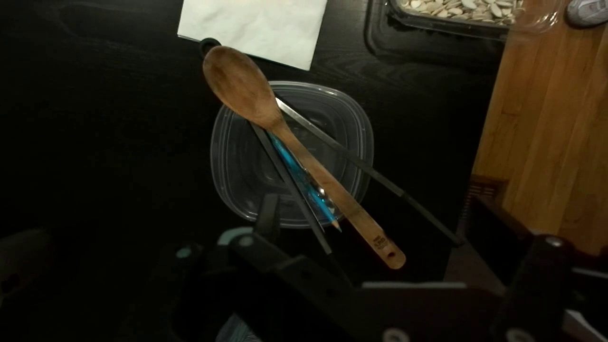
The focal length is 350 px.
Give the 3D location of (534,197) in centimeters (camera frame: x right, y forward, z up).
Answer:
(79.3, 121.4, -8.9)

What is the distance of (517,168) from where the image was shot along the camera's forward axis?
3.924ft

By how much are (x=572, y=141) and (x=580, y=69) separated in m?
0.235

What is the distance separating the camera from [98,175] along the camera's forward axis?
0.465 meters

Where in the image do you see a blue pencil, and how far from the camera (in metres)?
(322, 206), 0.388 metres

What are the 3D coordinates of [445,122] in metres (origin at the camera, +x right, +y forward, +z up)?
(0.179, 0.448, 0.064)

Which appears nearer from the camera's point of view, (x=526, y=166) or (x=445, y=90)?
(x=445, y=90)

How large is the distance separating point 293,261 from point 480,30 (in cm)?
41.8

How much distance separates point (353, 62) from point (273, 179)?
0.591 ft

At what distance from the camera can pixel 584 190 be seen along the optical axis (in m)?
1.205

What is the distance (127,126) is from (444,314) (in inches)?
18.15

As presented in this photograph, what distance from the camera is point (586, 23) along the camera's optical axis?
43.02 inches

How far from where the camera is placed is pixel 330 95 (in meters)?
0.360

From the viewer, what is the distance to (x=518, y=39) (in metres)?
1.118

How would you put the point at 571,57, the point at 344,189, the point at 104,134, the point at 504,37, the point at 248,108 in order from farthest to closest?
the point at 571,57 > the point at 104,134 > the point at 504,37 > the point at 344,189 > the point at 248,108

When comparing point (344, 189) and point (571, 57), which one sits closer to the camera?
point (344, 189)

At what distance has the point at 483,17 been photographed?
15.47 inches

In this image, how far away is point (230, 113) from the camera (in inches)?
14.43
